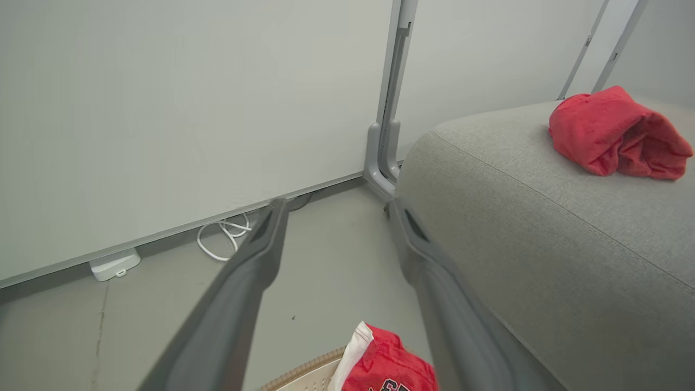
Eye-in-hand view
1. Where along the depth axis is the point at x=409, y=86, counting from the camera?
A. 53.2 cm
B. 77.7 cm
B
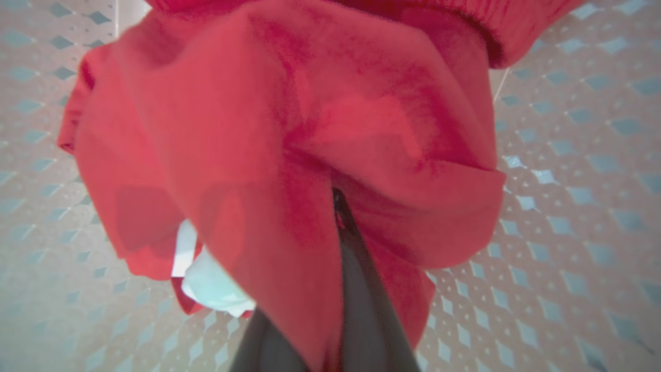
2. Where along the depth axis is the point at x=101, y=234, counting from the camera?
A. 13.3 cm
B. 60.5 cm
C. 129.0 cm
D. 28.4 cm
A
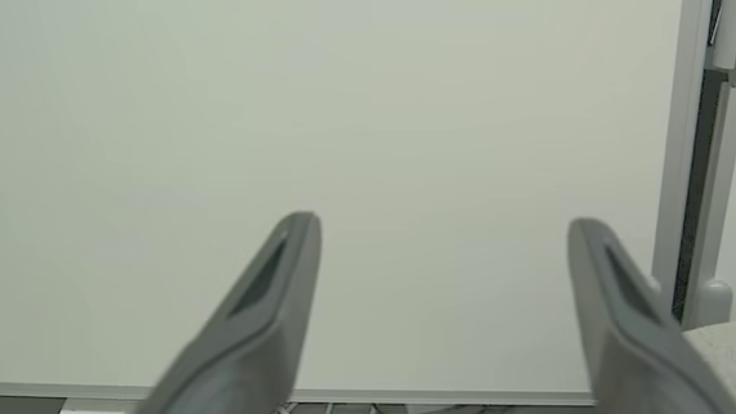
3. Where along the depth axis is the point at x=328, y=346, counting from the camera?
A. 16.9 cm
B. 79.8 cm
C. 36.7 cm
B
